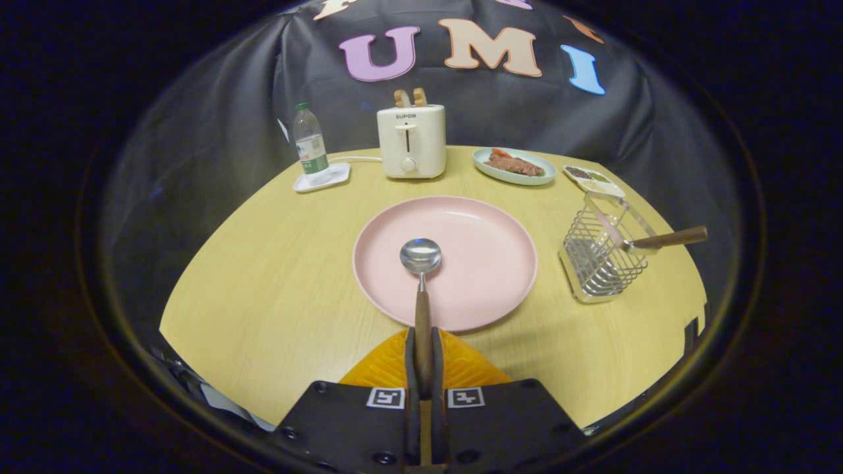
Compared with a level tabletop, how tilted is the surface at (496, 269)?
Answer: 3°
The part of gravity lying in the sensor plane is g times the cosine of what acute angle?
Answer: 43°
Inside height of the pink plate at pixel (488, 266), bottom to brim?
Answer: 0.9 inches
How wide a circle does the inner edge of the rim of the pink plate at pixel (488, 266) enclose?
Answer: 7.9 inches
